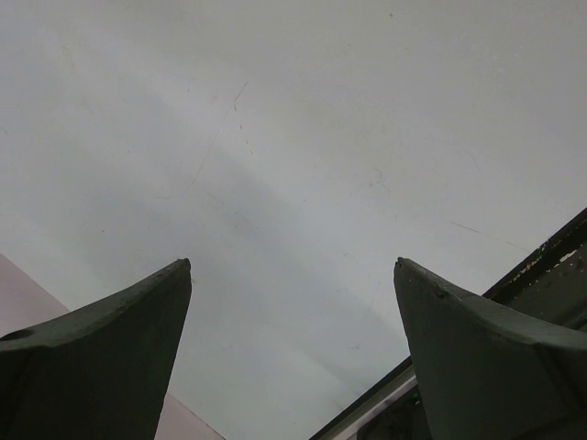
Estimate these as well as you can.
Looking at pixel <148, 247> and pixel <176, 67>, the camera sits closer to pixel <176, 67>.
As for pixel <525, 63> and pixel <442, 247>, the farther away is pixel <442, 247>.
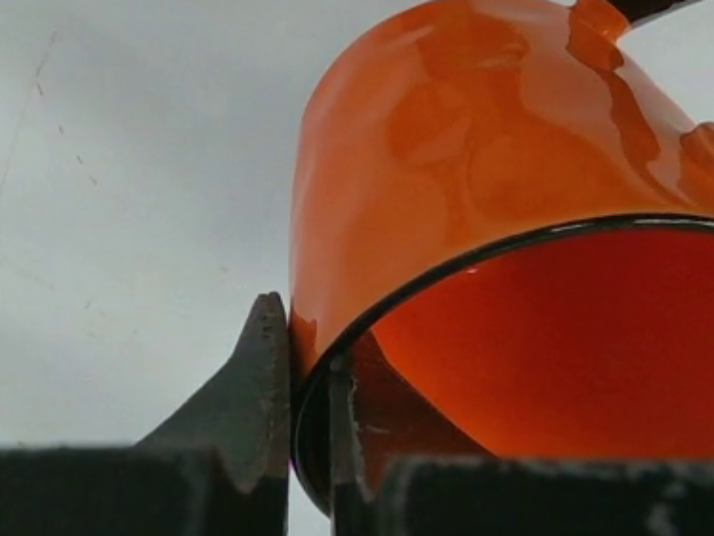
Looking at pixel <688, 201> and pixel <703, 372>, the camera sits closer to pixel <688, 201>.
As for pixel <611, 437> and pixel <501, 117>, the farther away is pixel <611, 437>.
